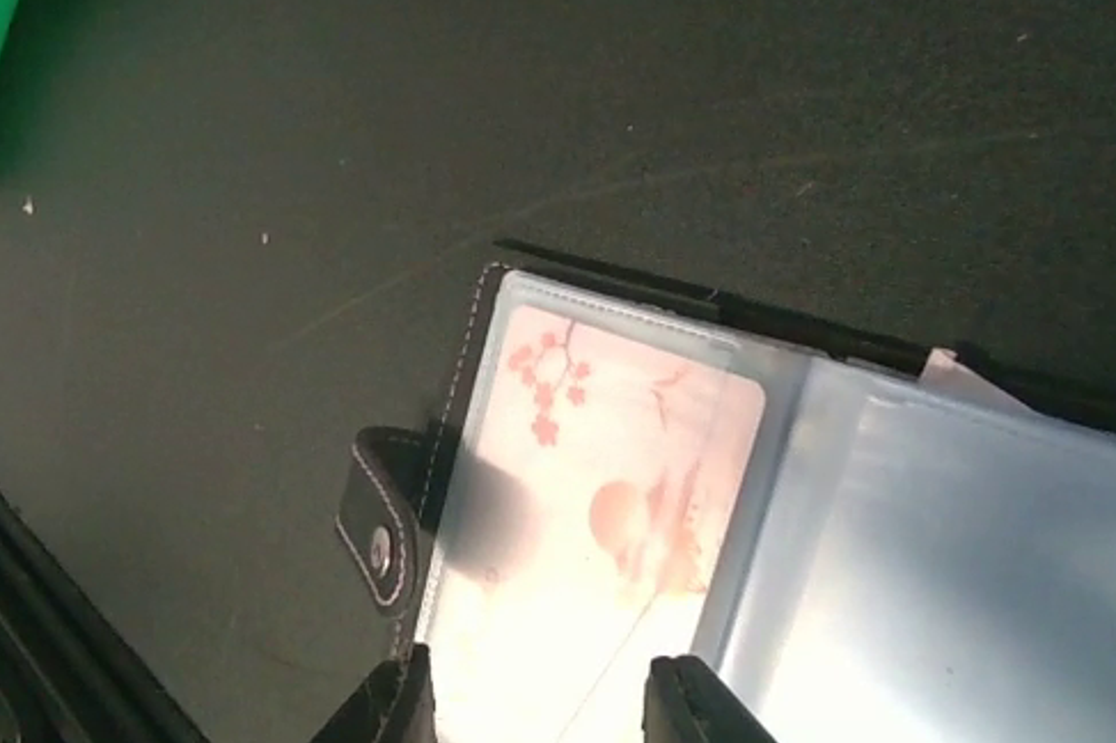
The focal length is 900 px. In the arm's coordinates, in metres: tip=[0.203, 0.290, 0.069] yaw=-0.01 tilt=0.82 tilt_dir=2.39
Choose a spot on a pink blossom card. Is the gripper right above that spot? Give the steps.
Pink blossom card: pixel (610, 423)
Spot straight below the gripper: (753, 628)
Gap right in the image ≈ -0.025 m
Gap up in the image ≈ 0.032 m
Image right, in the arm's axes = (cos(yaw), sin(yaw)) = (cos(-0.01), sin(-0.01)) = (1.000, -0.010)
Image up, in the arm's axes = (-sin(yaw), cos(yaw)) = (0.010, 1.000)
Move = gap right × image right + gap up × image up = -0.025 × (1.000, -0.010) + 0.032 × (0.010, 1.000) = (-0.025, 0.032) m
New position = tip + move = (0.203, 0.290) + (-0.025, 0.032) = (0.178, 0.322) m
Length of the move = √((-0.025)² + 0.032²) = 0.041 m
Lined up (within 0.02 m)? 0.041 ≥ 0.02, so no
